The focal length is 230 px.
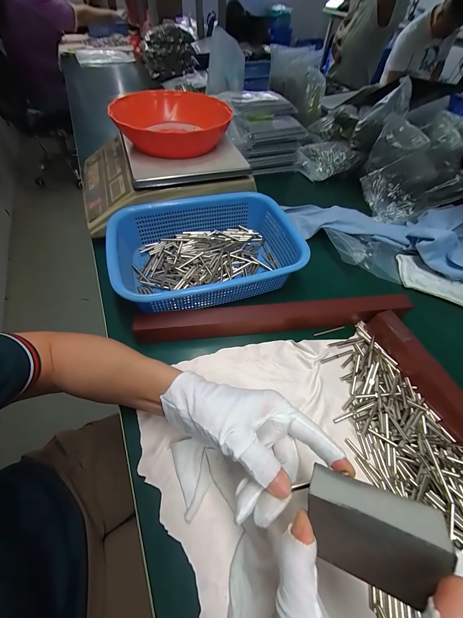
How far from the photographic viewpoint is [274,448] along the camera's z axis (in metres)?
0.186

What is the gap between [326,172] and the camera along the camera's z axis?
58.7 cm

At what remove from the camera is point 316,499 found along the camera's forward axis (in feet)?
0.458

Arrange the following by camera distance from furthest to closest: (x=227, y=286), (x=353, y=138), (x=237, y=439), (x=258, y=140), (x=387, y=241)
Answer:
(x=353, y=138) > (x=258, y=140) > (x=387, y=241) > (x=227, y=286) > (x=237, y=439)

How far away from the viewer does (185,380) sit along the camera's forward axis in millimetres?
210

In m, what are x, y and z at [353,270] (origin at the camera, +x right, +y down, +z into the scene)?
(0.252, -0.079, 0.476)

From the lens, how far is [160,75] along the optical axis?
933 millimetres

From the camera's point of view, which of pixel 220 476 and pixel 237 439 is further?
pixel 220 476

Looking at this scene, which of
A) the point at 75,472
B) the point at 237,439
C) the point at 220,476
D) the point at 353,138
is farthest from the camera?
the point at 353,138

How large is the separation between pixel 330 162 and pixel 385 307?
451mm

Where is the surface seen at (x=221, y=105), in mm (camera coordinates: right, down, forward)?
(-20, -390, 441)

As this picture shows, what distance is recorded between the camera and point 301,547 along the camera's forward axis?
0.456ft

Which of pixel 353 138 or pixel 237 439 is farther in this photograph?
pixel 353 138

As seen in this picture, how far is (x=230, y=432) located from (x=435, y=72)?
2.829 meters

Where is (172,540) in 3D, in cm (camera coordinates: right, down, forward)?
(-5.4, 21.2, 21.1)

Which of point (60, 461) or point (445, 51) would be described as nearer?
point (60, 461)

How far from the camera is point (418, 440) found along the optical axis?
0.254 metres

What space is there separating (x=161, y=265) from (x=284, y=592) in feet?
1.263

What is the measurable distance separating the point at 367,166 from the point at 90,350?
2.297ft

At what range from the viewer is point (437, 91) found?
23.17 inches

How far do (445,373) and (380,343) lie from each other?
76 millimetres

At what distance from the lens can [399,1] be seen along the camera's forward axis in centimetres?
83.2

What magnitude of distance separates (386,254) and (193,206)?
378 millimetres
